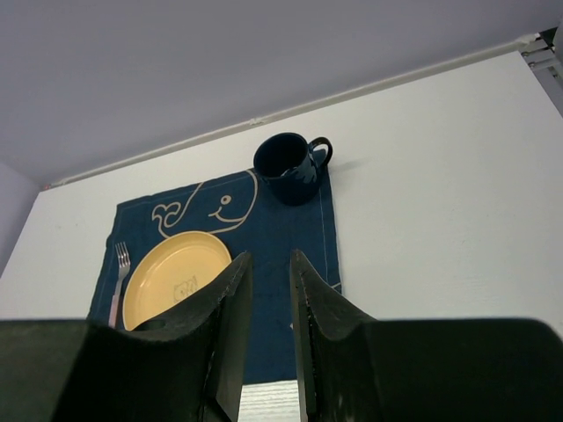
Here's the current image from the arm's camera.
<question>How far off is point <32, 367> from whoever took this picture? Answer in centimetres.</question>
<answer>~3.1 cm.</answer>
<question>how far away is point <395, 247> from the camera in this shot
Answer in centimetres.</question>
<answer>~47.1 cm.</answer>
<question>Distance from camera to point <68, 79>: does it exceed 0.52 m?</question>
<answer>Yes.</answer>
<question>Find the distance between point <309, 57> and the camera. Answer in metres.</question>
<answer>~0.619 m.</answer>
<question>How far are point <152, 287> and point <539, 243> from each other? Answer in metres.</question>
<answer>~0.558 m.</answer>
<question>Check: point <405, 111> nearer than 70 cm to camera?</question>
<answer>Yes.</answer>
